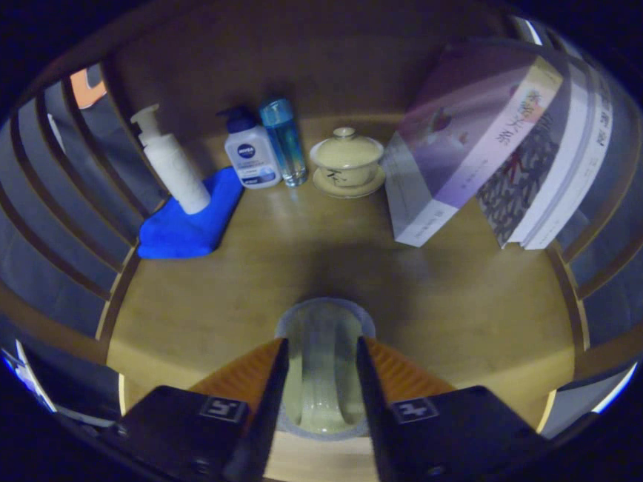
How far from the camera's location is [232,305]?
20.4 cm

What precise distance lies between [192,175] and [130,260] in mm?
161

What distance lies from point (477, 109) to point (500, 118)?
0.024 meters

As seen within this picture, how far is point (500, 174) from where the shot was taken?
0.176m

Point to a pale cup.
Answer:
(321, 369)

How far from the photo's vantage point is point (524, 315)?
5.65 inches

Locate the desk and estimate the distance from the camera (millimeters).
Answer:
(477, 303), 165 millimeters

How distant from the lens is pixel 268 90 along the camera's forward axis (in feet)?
0.723

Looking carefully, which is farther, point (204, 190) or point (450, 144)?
point (204, 190)

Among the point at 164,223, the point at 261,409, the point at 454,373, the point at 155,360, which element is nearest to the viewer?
the point at 261,409

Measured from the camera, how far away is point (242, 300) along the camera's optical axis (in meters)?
0.205

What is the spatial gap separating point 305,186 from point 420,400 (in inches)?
11.42

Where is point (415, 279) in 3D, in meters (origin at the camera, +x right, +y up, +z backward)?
(0.082, -0.038, -0.193)

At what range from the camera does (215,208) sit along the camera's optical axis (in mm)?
275

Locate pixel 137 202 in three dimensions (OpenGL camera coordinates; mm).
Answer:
(-272, 67, -268)

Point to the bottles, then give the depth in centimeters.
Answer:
(251,153), 26.3 centimeters

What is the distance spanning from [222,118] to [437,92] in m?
0.255

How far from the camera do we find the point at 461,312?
0.164 metres

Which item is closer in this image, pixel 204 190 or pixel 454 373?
pixel 454 373

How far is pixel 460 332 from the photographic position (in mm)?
153
